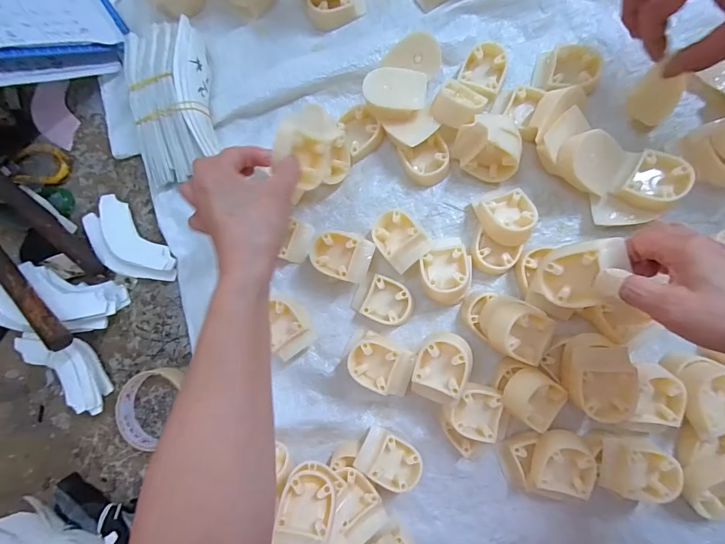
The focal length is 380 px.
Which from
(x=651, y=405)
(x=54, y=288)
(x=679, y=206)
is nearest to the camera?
(x=651, y=405)

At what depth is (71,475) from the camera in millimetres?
435

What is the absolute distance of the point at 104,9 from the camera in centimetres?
46.3

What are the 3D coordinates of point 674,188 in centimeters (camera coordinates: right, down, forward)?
(28.6, -7.7, 35.0)

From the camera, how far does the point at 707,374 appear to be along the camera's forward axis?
0.338 metres

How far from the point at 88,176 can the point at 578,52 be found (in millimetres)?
577

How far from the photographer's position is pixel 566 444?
0.344m

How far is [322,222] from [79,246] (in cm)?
28.7

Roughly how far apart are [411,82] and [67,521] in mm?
599

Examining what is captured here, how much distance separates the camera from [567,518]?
1.224ft

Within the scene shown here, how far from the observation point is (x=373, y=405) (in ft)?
1.328

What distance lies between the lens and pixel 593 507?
371 mm

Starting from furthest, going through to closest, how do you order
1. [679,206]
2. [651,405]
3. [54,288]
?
[54,288] → [679,206] → [651,405]

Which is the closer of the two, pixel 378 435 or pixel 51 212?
pixel 378 435

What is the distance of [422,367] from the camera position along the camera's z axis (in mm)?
354

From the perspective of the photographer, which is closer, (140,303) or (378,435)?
(378,435)

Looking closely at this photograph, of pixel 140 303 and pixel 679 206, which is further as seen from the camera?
pixel 140 303

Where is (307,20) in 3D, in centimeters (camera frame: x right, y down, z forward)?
(-6.5, -29.3, 44.0)

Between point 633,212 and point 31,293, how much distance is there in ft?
2.035

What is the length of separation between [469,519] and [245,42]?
0.580 m

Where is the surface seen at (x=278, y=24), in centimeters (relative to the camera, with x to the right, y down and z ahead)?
(-9.9, -29.0, 44.3)

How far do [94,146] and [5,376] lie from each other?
11.80 inches

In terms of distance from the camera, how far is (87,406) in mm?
421
